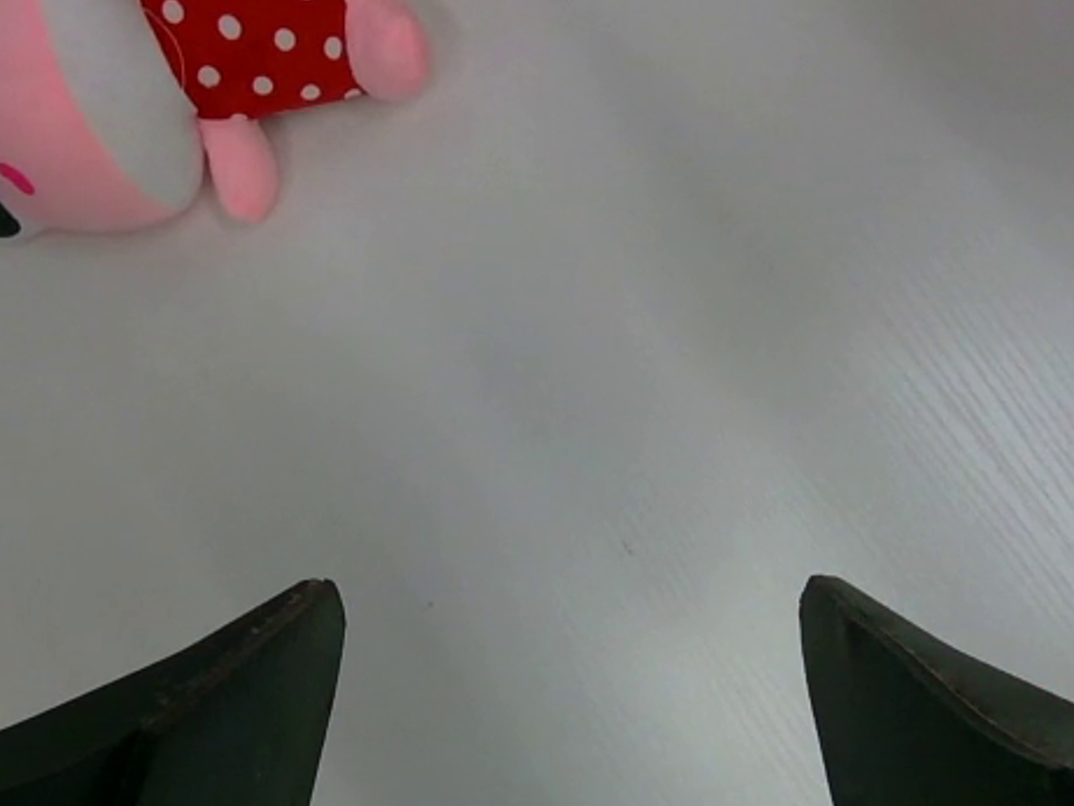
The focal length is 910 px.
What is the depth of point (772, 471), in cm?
37.5
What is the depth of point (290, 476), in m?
0.39
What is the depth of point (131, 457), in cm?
39.1
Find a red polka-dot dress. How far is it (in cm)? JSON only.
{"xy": [241, 1], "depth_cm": 32.9}
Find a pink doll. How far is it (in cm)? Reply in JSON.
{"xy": [96, 59], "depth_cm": 31.5}
